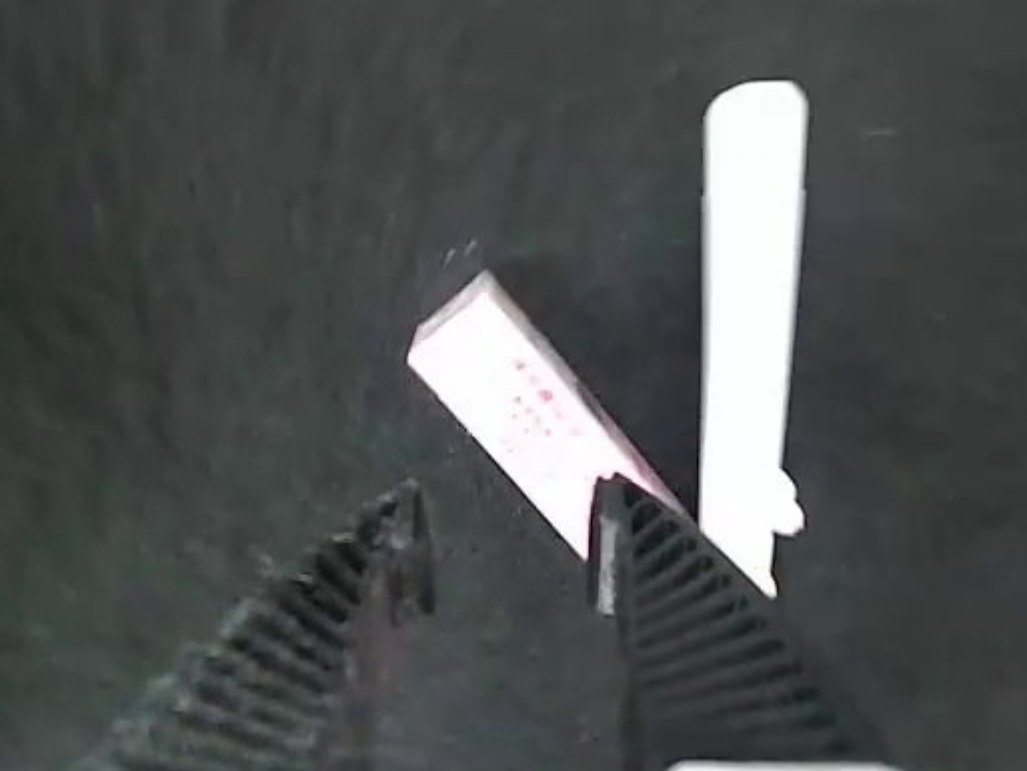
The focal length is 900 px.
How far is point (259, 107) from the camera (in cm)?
14.3
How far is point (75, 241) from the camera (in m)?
0.149
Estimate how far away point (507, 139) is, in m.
0.145
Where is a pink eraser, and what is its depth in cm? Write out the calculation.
Position in the image: (535, 407)
Edge pixels: (499, 468), (587, 392)
Size in pixels = √((587 - 499)² + (468 - 392)²) = 116 px
True size ≈ 1.9 cm
Distance = focal length × true size / size in pixels = 900 × 1.9 / 116 = 14.7 cm
